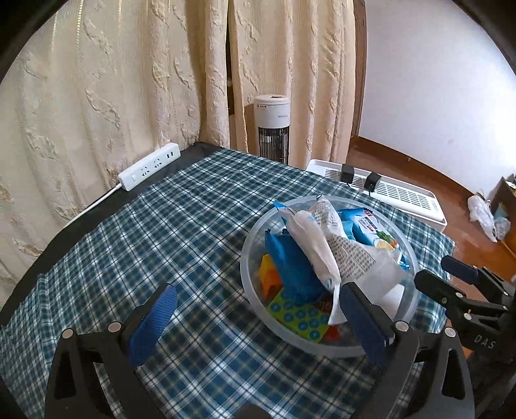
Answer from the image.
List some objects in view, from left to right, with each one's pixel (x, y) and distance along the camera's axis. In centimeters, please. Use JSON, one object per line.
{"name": "white power strip", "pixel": [133, 175], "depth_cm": 40.0}
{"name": "clear plastic bowl", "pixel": [253, 249], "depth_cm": 23.3}
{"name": "orange wrapper", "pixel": [270, 279], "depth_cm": 19.5}
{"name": "white tower heater", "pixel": [272, 112], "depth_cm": 52.9}
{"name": "blue snack wrapper", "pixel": [301, 284], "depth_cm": 16.3}
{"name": "white plastic wrapper", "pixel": [302, 226], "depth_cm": 17.9}
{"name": "green snack package", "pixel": [306, 321], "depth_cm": 16.2}
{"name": "black power adapter", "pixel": [347, 172], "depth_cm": 57.4}
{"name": "black power adapter", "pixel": [371, 181], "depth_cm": 53.2}
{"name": "white plastic wrapper", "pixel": [375, 270], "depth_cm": 12.5}

